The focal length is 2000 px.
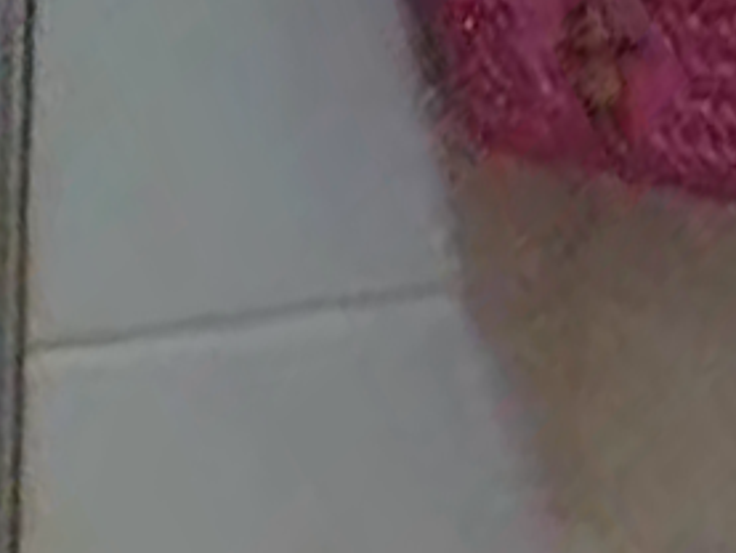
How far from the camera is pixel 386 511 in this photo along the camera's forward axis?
111.6 centimetres

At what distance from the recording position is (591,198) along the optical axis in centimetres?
91.8

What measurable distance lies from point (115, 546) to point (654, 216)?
1.457 ft

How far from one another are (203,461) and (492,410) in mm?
201

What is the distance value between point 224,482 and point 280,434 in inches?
2.11

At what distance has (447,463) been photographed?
108.2 cm

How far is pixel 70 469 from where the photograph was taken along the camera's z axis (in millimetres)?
1186

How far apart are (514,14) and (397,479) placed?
31.5cm

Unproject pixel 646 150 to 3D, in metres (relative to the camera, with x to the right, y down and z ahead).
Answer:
(0.122, -0.055, 0.870)

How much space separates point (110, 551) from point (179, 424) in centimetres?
9.0

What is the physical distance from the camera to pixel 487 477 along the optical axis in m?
1.069

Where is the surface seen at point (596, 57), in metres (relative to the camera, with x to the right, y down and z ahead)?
(0.099, -0.095, 0.865)

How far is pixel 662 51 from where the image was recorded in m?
0.831

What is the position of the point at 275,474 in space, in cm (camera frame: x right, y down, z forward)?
(-5.2, 11.2, 114.7)

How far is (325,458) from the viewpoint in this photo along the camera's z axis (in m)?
1.126

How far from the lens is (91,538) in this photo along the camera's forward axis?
3.909ft

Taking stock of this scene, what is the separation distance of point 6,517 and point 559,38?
30.9 cm

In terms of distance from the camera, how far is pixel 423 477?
1.095 meters
